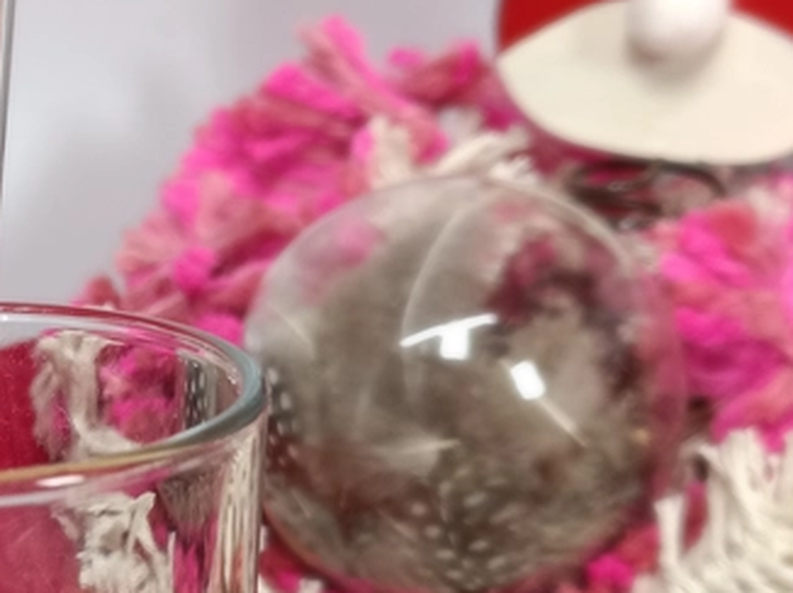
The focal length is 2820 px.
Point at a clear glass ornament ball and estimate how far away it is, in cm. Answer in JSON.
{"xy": [460, 390], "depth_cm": 50.6}
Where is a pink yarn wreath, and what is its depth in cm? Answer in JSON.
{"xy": [716, 273], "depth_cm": 53.3}
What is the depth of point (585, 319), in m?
0.509
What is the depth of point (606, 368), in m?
0.508
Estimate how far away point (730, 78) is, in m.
0.559
